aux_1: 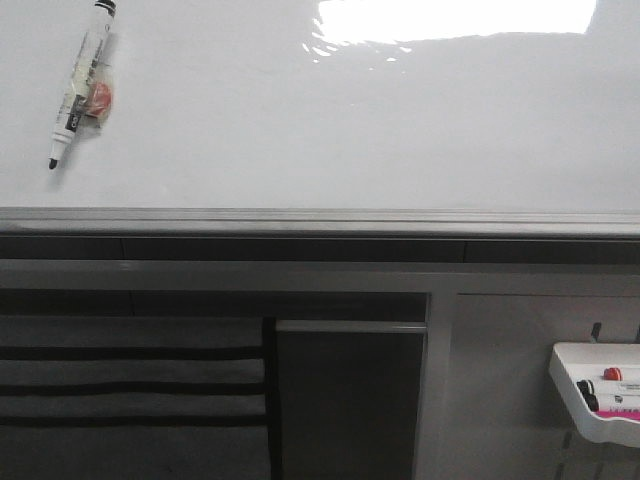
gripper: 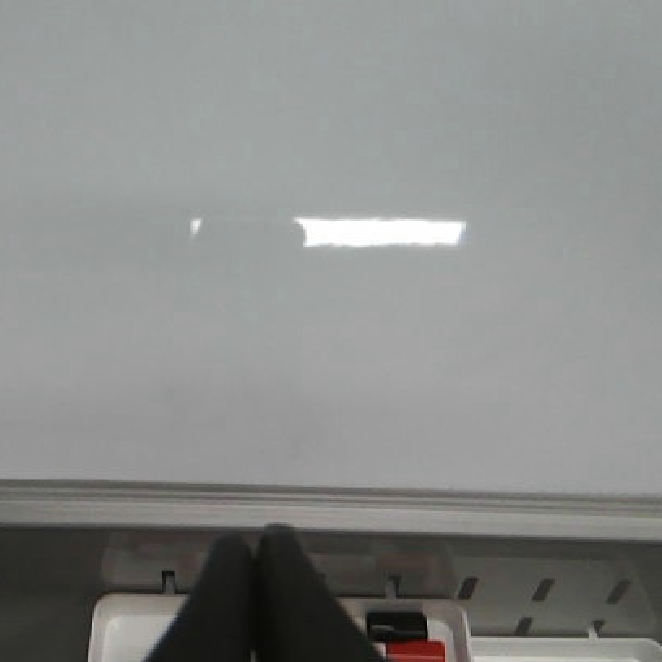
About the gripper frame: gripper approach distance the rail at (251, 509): 171mm
